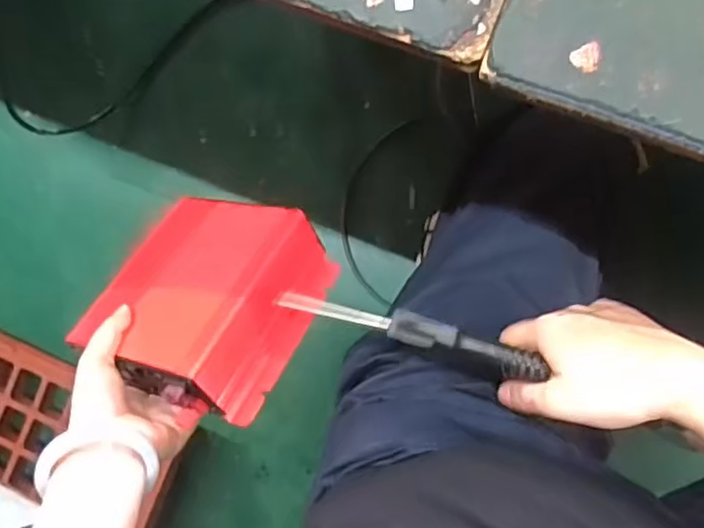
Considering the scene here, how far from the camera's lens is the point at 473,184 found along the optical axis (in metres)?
0.604

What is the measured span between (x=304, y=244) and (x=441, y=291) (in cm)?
12.2

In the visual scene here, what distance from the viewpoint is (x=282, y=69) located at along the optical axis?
3.515ft

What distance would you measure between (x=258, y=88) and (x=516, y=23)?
2.704ft

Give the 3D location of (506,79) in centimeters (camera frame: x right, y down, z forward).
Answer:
(7.6, -9.0, 31.9)

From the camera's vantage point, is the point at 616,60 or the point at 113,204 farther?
the point at 113,204

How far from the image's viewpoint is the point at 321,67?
3.416ft

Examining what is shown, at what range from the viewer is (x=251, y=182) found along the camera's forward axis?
1.080m

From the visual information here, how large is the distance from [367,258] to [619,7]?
769 mm

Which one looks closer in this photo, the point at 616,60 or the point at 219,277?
the point at 616,60

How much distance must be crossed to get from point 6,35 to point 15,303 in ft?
1.527

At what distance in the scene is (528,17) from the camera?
1.040 ft

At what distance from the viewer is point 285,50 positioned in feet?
3.495

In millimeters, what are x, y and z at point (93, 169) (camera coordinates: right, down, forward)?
(-430, -158, 1121)

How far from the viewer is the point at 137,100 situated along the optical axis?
1.130 m

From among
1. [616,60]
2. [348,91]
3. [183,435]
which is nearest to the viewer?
[616,60]

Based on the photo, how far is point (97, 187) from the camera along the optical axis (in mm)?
1118

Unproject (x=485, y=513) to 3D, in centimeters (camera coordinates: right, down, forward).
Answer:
(7.3, 13.6, 35.5)

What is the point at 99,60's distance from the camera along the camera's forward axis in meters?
1.116

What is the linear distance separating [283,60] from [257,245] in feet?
1.998

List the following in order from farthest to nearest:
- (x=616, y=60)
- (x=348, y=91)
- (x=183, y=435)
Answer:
(x=348, y=91), (x=183, y=435), (x=616, y=60)

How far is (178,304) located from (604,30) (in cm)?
36.8
